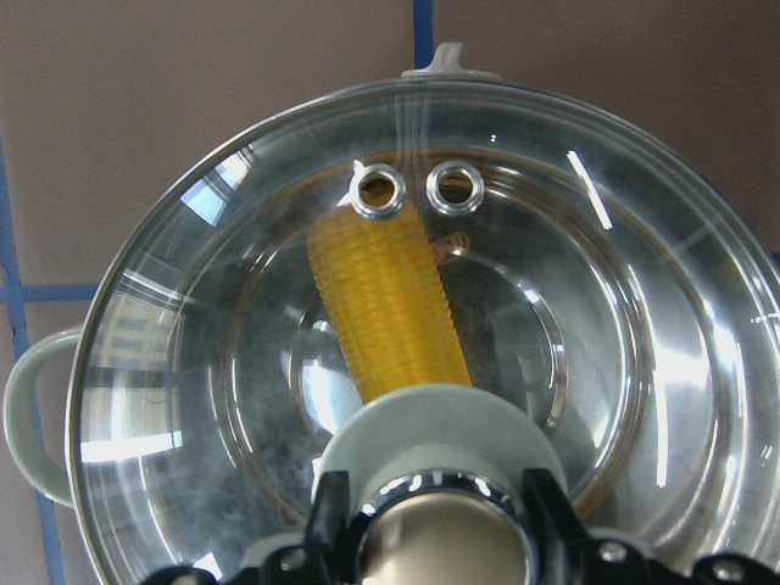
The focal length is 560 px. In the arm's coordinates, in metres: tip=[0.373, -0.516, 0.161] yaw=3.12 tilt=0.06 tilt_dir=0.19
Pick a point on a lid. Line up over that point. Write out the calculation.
Lid: at (516, 246)
Going straight down, the gripper lands at: (435, 500)
Offset right in the image ≈ 0.041 m
Offset up in the image ≈ 0.068 m
Image right, in the arm's axes = (cos(yaw), sin(yaw)) = (cos(3.12), sin(3.12)) = (-1.000, 0.022)
Image up, in the arm's axes = (-sin(yaw), cos(yaw)) = (-0.022, -1.000)
Move = offset right · image right + offset up · image up = 0.041 · (-1.000, 0.022) + 0.068 · (-0.022, -1.000) = (-0.042, -0.067) m
Goal = tip + move = (0.373, -0.516) + (-0.042, -0.067) = (0.331, -0.583) m
Length of the move = √((-0.042)² + (-0.067)²) = 0.079 m
Lined up to begin with (within 0.02 m)? 0.079 ≥ 0.02, so no
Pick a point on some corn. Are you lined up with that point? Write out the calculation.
Corn: at (374, 271)
Going straight down, the gripper lands at: (435, 500)
Offset right in the image ≈ -0.020 m
Offset up in the image ≈ 0.062 m
Image right, in the arm's axes = (cos(yaw), sin(yaw)) = (cos(3.12), sin(3.12)) = (-1.000, 0.022)
Image up, in the arm's axes = (-sin(yaw), cos(yaw)) = (-0.022, -1.000)
Move = offset right · image right + offset up · image up = -0.020 · (-1.000, 0.022) + 0.062 · (-0.022, -1.000) = (0.019, -0.062) m
Goal = tip + move = (0.373, -0.516) + (0.019, -0.062) = (0.392, -0.578) m
Length of the move = √(0.019² + (-0.062)²) = 0.065 m
Lined up (within 0.02 m)? 0.065 ≥ 0.02, so no
